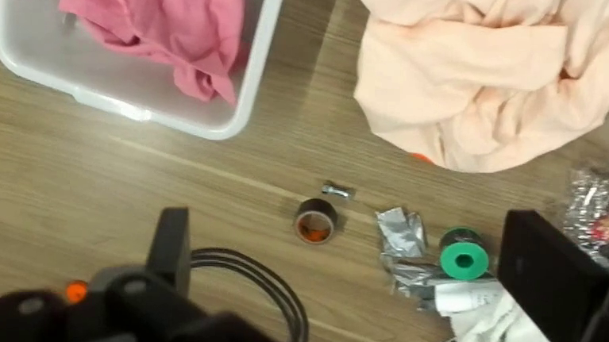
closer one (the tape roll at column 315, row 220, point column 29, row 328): Point column 29, row 328
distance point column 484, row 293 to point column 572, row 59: 27.6 centimeters
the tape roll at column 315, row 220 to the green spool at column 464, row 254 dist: 16.6 centimeters
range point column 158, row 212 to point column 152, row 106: 22.2 centimeters
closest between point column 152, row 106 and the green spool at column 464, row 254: Point column 152, row 106
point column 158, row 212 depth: 73.8 centimeters
